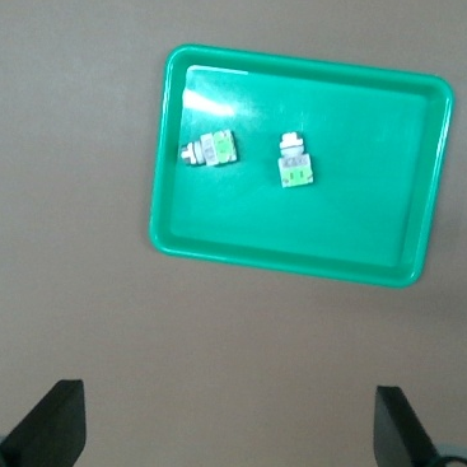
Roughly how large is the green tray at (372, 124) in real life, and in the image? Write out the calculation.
Real size ≈ 33.7 cm
Edge pixels: (157, 148), (438, 184)
Size in the image = √((438 − 157)² + (184 − 148)²) = 283 px
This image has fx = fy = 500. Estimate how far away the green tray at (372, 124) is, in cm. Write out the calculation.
Distance = focal length × real size / size in the image = 500 × 33.7 / 283 = 59.5 cm
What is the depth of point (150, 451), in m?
0.686
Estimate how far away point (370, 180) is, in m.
0.607
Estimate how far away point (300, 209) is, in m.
0.618
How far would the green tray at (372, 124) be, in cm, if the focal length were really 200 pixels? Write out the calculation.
Distance = focal length × real size / size in the image = 200 × 33.7 / 283 = 23.8 cm
